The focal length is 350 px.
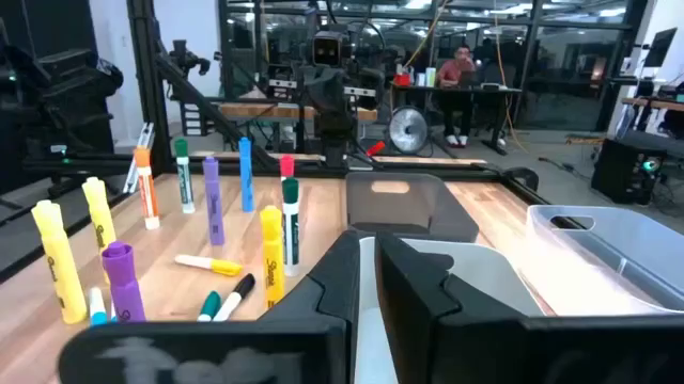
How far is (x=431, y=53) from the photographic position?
394.2 centimetres

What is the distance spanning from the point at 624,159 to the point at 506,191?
9.993 feet

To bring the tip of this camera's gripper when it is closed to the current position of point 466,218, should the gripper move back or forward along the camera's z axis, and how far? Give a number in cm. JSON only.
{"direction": "forward", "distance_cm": 28.1}

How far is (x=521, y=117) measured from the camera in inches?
176.59

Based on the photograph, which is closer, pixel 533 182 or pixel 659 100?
pixel 533 182

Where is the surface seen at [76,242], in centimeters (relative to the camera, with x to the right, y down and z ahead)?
(-34.9, 6.8, 45.6)

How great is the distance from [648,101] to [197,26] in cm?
387.3

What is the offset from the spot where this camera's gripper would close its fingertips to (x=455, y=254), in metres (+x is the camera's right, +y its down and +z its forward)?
(0.099, 0.042, 0.220)

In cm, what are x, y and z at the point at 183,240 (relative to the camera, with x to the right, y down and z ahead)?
(-21.4, 6.8, 47.3)

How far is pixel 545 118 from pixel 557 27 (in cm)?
108.4

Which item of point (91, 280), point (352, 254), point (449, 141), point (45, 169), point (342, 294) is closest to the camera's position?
point (342, 294)

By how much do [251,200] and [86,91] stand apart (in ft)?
1.800

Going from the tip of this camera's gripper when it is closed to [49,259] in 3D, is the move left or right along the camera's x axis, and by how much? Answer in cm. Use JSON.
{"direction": "left", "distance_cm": 26.3}

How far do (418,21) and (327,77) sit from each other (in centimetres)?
379.5

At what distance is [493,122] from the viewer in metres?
4.426

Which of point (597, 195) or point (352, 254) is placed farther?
point (597, 195)

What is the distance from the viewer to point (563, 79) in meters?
4.248

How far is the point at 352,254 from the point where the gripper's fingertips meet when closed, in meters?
0.022

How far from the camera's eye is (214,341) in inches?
1.38

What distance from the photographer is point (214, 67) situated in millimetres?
2446

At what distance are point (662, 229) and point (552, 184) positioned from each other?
10.965 feet

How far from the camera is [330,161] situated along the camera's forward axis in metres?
0.735

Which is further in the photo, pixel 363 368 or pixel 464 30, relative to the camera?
pixel 464 30

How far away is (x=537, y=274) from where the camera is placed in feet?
1.375

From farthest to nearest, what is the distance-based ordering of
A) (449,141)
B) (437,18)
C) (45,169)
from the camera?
(449,141), (437,18), (45,169)

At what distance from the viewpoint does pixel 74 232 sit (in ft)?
1.591

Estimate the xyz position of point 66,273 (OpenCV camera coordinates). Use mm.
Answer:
(-245, 74, 308)
